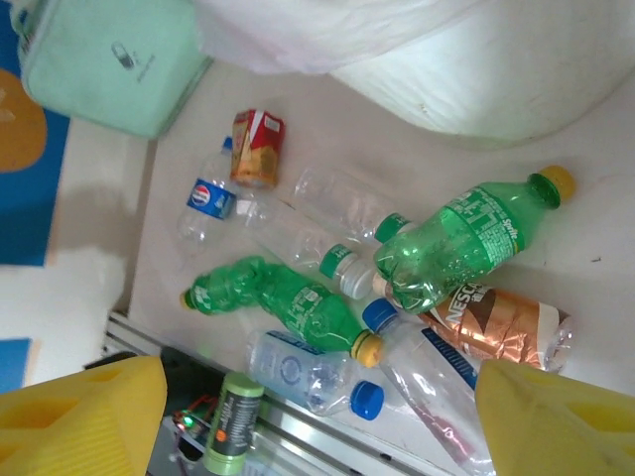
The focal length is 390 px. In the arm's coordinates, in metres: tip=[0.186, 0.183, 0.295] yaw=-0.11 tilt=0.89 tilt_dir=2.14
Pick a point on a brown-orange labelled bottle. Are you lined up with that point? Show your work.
Brown-orange labelled bottle: pixel (501, 332)
Spot straight below the gripper: (519, 335)
Gap right in the picture ≈ -0.012 m
Gap up in the picture ≈ 0.002 m
Picture right, in the arm's axes = (cos(yaw), sin(yaw)) = (cos(-0.11), sin(-0.11)) = (0.994, -0.110)
Picture up, in the arm's axes = (-sin(yaw), cos(yaw)) = (0.110, 0.994)
Move = gap right × picture right + gap up × picture up = -0.012 × (0.994, -0.110) + 0.002 × (0.110, 0.994) = (-0.012, 0.003) m
New position = tip + move = (0.186, 0.183) + (-0.012, 0.003) = (0.174, 0.186) m
Length of the move = √((-0.012)² + 0.003²) = 0.012 m
Lined up (within 0.02 m)? 0.012 < 0.02, so yes
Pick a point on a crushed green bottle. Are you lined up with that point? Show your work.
Crushed green bottle: pixel (273, 298)
Spot straight below the gripper: (519, 335)
Gap right in the picture ≈ -0.240 m
Gap up in the picture ≈ 0.028 m
Picture right, in the arm's axes = (cos(yaw), sin(yaw)) = (cos(-0.11), sin(-0.11)) = (0.994, -0.110)
Picture up, in the arm's axes = (-sin(yaw), cos(yaw)) = (0.110, 0.994)
Move = gap right × picture right + gap up × picture up = -0.240 × (0.994, -0.110) + 0.028 × (0.110, 0.994) = (-0.235, 0.054) m
New position = tip + move = (0.186, 0.183) + (-0.235, 0.054) = (-0.049, 0.237) m
Length of the move = √((-0.235)² + 0.054²) = 0.241 m
Lined up (within 0.02 m)? 0.241 ≥ 0.02, so no
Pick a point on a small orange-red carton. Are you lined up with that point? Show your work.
Small orange-red carton: pixel (256, 148)
Spot straight below the gripper: (519, 335)
Gap right in the picture ≈ -0.280 m
Gap up in the picture ≈ 0.212 m
Picture right, in the arm's axes = (cos(yaw), sin(yaw)) = (cos(-0.11), sin(-0.11)) = (0.994, -0.110)
Picture up, in the arm's axes = (-sin(yaw), cos(yaw)) = (0.110, 0.994)
Move = gap right × picture right + gap up × picture up = -0.280 × (0.994, -0.110) + 0.212 × (0.110, 0.994) = (-0.255, 0.242) m
New position = tip + move = (0.186, 0.183) + (-0.255, 0.242) = (-0.069, 0.425) m
Length of the move = √((-0.255)² + 0.242²) = 0.352 m
Lined up (within 0.02 m)? 0.352 ≥ 0.02, so no
